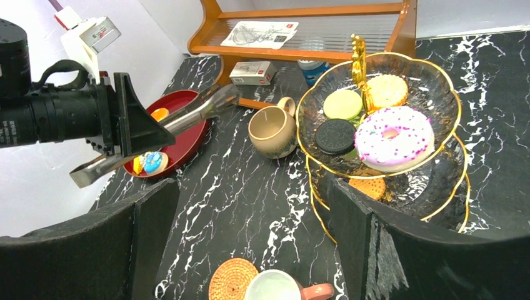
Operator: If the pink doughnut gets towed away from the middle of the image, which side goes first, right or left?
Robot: right
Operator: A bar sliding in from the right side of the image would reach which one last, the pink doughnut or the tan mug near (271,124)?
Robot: the tan mug
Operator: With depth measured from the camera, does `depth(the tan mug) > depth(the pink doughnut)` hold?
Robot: yes
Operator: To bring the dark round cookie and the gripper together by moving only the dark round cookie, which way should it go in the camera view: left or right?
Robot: left
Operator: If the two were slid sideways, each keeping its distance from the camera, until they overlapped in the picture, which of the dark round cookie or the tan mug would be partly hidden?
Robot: the tan mug
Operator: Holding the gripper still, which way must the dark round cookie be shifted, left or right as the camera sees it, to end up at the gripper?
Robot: left
